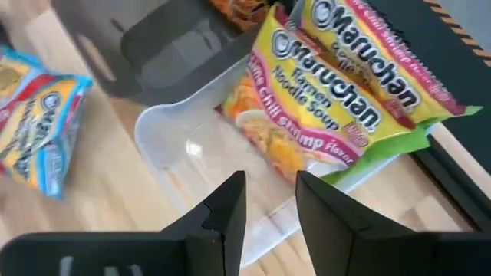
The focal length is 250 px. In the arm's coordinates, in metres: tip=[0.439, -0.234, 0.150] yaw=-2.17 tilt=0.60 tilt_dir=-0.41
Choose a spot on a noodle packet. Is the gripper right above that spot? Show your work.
Noodle packet: pixel (41, 94)
Going straight down, the gripper lands at: (279, 191)
Offset right in the picture: about -0.238 m
Offset up in the picture: about 0.095 m
Picture right, in the arm's axes = (cos(yaw), sin(yaw)) = (cos(-2.17), sin(-2.17)) = (-0.564, -0.826)
Picture up, in the arm's axes = (-sin(yaw), cos(yaw)) = (0.826, -0.564)
Move = offset right * picture right + offset up * picture up = -0.238 * (-0.564, -0.826) + 0.095 * (0.826, -0.564) = (0.213, 0.143) m
Target = tip + move = (0.439, -0.234) + (0.213, 0.143) = (0.652, -0.091) m
Distance to move = sqrt(0.213^2 + 0.143^2) = 0.257 m
Lined up (within 0.02 m)? 0.257 >= 0.02, so no
